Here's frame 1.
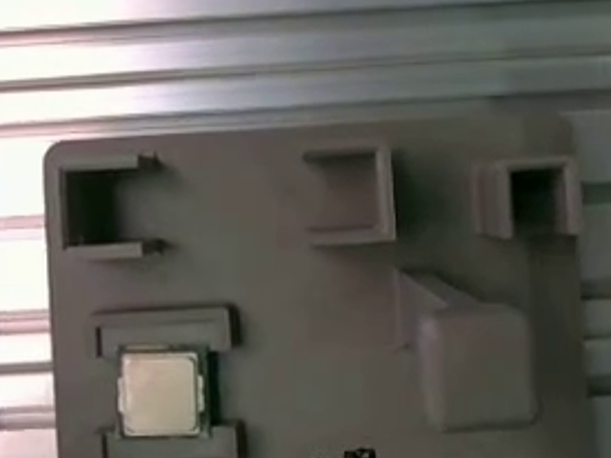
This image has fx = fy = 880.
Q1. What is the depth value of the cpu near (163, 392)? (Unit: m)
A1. ~0.354 metres

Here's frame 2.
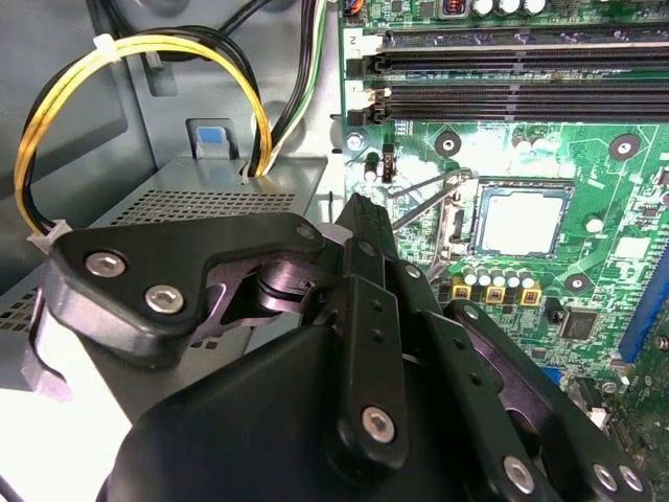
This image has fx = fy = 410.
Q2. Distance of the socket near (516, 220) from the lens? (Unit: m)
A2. ~0.200 metres

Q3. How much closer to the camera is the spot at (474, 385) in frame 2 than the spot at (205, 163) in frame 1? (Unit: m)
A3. 0.283 metres

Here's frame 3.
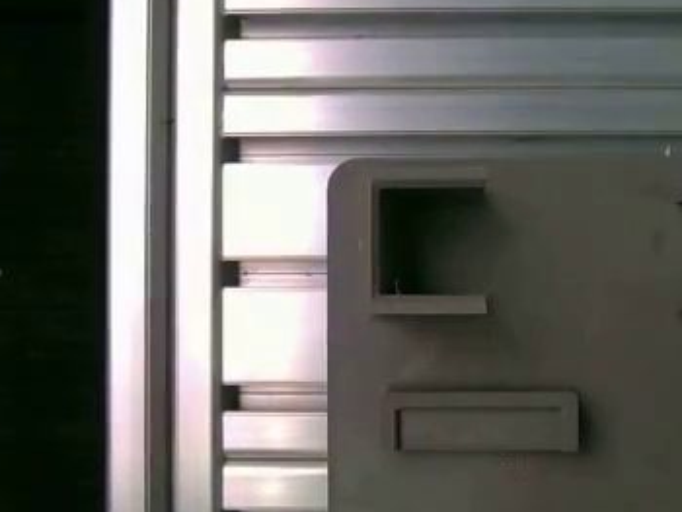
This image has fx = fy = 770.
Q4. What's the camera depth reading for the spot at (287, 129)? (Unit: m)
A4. ~0.253 metres

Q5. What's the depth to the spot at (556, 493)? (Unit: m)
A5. ~0.228 metres

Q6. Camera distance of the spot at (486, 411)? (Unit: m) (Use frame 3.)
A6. ~0.224 metres

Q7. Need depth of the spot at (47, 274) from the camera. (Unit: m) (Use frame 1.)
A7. ~0.372 metres

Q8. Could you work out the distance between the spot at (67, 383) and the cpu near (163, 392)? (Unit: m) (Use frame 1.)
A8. ~0.043 metres

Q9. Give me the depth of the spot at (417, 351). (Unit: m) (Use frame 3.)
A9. ~0.236 metres

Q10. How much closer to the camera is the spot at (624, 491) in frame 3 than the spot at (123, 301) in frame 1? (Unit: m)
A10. 0.141 metres

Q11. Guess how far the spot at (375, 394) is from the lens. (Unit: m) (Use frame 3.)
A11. ~0.237 metres

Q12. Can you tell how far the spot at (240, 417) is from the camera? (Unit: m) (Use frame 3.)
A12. ~0.252 metres

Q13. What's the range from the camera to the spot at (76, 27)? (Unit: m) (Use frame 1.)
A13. ~0.368 metres

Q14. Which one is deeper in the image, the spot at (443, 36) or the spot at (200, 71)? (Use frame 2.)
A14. The spot at (200, 71)

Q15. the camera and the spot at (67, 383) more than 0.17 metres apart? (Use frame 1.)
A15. Yes

